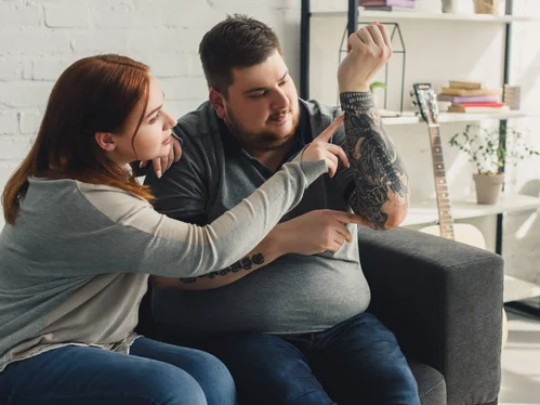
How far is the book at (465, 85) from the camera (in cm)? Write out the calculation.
Edges: (448, 84), (481, 86)
Real size ~ 12.6 cm
Size in pixels = sqrt((481 - 448)**2 + (86 - 84)**2) = 33 px
Focal length ~ 840 px
Depth = focal length * real size / size in pixels = 840 * 12.6 / 33 = 320.7 cm
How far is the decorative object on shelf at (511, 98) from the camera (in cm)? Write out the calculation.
Edges: (512, 85), (512, 109)
Real size ~ 9.9 cm
Size in pixels = 109 - 85 = 24 px
Depth = focal length * real size / size in pixels = 840 * 9.9 / 24 = 346.5 cm
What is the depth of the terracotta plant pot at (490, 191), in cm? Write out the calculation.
Edges: (488, 174), (488, 204)
Real size ~ 12.3 cm
Size in pixels = 204 - 174 = 30 px
Depth = focal length * real size / size in pixels = 840 * 12.3 / 30 = 344.4 cm
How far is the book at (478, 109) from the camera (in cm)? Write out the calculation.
Edges: (447, 108), (508, 108)
Real size ~ 22.9 cm
Size in pixels = 508 - 447 = 61 px
Depth = focal length * real size / size in pixels = 840 * 22.9 / 61 = 315.3 cm
